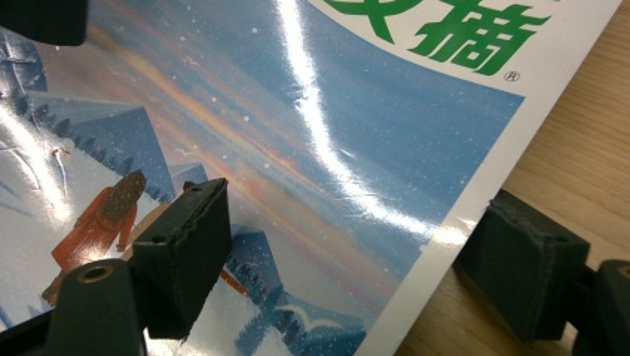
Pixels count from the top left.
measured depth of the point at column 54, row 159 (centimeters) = 11.4
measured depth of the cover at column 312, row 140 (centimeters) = 9.4
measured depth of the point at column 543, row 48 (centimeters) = 8.4
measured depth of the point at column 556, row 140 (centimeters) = 10.7
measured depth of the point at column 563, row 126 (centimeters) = 10.8
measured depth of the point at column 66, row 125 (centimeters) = 11.9
